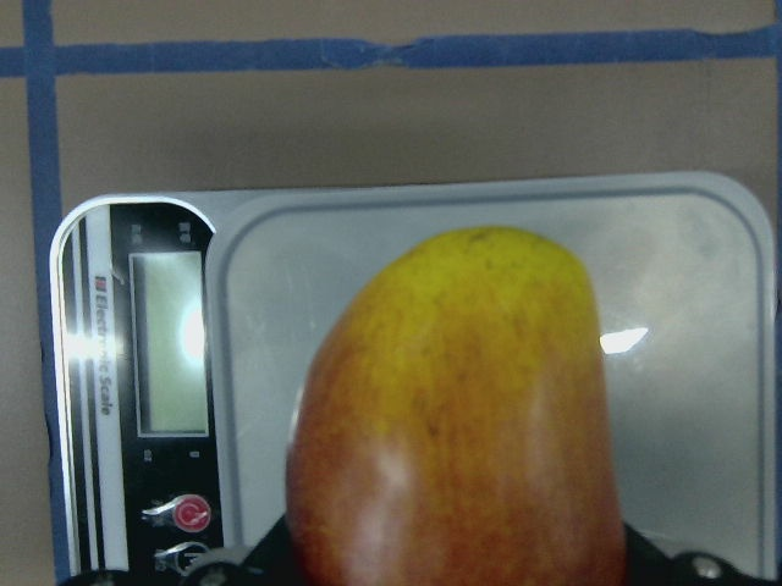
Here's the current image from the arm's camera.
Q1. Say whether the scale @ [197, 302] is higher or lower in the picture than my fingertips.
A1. higher

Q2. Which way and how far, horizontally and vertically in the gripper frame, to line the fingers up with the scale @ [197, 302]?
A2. left: 7.0 cm and up: 5.5 cm

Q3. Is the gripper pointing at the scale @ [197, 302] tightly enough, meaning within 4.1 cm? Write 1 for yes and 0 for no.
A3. 0

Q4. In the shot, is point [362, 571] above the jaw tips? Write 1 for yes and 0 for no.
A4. 0

